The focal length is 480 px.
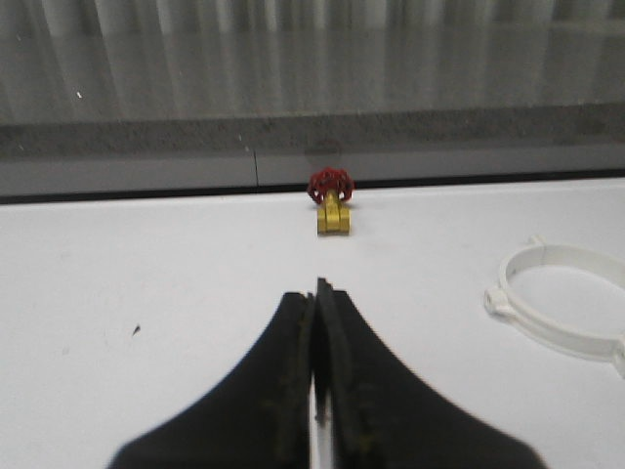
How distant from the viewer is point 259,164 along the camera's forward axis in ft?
1.899

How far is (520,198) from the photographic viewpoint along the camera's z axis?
549mm

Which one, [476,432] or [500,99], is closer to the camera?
[476,432]

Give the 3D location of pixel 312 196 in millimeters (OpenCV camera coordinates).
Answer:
(0, -18, 540)

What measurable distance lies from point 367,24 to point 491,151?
1.846ft

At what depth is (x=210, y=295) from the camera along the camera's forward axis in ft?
1.368

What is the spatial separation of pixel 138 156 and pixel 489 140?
1.341 ft

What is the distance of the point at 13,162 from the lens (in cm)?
56.5

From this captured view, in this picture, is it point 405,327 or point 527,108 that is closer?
point 405,327

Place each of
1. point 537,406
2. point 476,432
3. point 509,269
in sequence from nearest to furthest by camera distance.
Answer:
point 476,432
point 537,406
point 509,269

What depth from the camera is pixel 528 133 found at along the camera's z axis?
551 millimetres

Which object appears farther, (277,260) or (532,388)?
(277,260)

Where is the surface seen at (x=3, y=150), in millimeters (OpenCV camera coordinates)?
(-352, -70, 549)

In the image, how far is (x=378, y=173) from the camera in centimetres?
59.1

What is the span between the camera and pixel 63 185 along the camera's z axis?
1.912 ft

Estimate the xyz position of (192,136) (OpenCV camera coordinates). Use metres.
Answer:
(-0.136, -0.087, 0.544)

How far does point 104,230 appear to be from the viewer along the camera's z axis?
0.524 metres

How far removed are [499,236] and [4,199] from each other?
1.886ft

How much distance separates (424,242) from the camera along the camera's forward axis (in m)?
0.477

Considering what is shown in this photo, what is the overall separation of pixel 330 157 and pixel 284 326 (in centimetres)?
48.4

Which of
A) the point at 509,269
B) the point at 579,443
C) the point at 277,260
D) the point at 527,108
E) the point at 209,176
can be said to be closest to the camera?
the point at 579,443

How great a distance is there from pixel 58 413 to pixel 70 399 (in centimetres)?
1.2

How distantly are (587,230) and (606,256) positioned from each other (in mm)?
76
